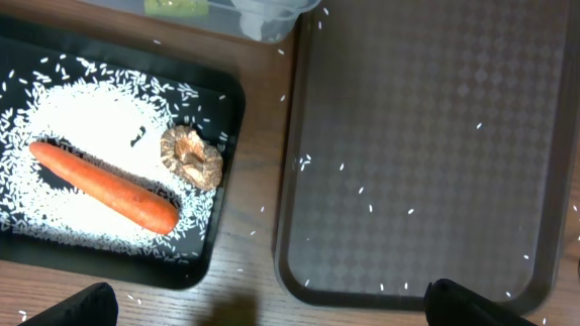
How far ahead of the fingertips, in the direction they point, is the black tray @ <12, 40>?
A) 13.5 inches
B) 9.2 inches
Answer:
B
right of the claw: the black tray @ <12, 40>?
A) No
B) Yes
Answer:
A
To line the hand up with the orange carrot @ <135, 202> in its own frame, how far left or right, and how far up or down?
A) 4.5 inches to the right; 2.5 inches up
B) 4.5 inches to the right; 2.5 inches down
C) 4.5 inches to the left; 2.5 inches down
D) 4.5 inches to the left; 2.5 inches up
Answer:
C
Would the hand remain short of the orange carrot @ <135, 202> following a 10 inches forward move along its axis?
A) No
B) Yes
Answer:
A
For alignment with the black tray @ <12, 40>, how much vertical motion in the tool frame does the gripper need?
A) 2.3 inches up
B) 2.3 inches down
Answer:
A
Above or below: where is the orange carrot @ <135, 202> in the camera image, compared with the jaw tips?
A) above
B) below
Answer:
A
